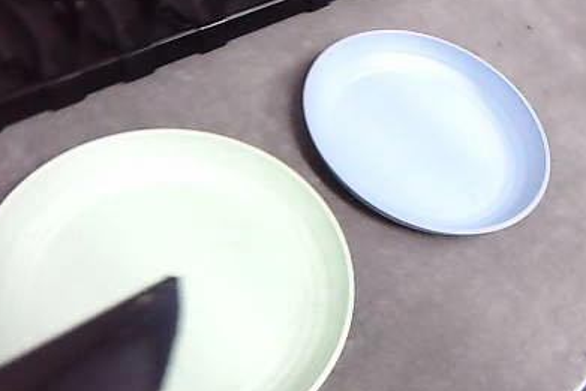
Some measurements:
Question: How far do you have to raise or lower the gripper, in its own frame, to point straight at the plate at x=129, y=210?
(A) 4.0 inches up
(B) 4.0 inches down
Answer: B

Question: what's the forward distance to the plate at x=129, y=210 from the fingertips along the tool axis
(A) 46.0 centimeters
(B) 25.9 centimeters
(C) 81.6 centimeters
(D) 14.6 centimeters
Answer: B

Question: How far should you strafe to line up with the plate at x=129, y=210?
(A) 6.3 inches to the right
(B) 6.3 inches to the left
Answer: B

